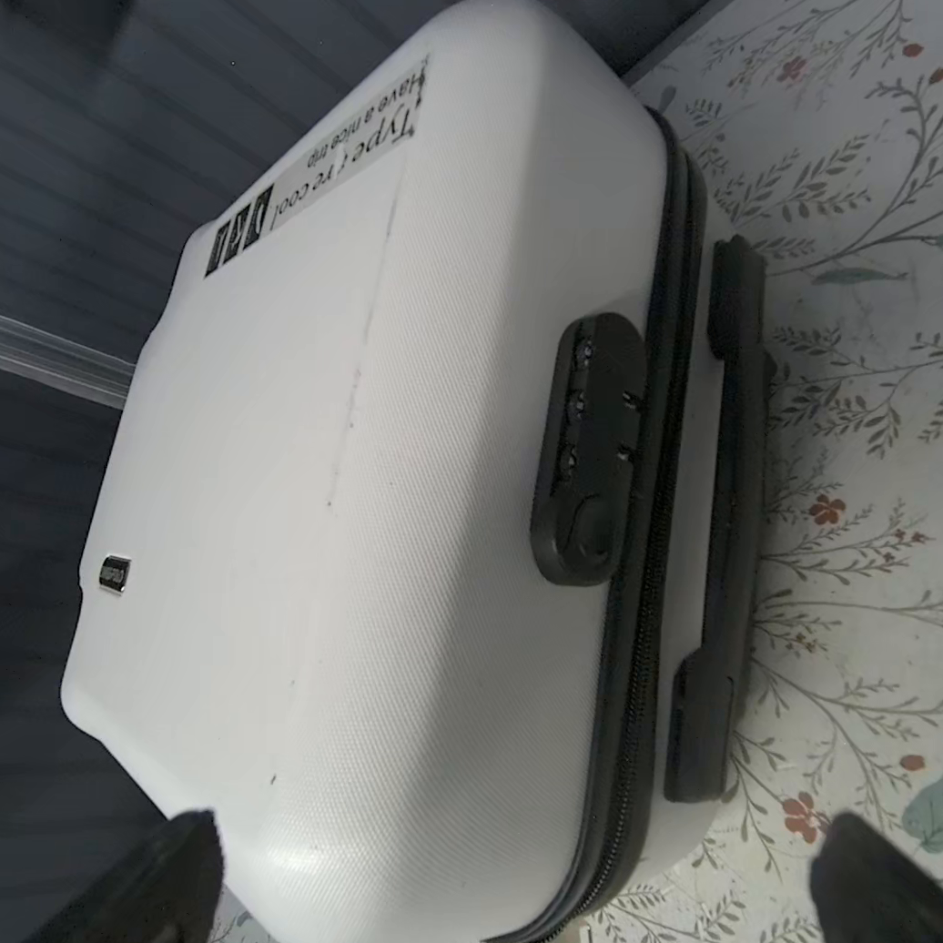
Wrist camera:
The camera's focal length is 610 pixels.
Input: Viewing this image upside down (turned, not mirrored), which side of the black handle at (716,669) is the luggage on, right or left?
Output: Right.
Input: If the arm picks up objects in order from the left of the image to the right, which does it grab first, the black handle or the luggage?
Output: The luggage.
